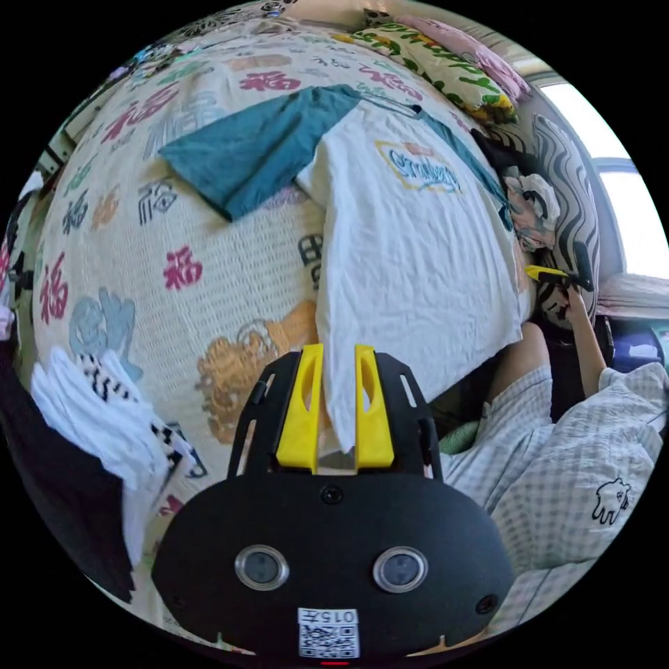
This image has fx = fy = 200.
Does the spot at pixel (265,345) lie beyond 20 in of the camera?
No.
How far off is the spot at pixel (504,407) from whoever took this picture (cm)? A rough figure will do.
35 cm.
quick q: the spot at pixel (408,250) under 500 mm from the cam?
Yes.
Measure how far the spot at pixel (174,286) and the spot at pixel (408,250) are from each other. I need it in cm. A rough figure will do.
Around 30 cm, point to point.
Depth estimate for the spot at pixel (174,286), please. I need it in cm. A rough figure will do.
I'd say 16 cm.
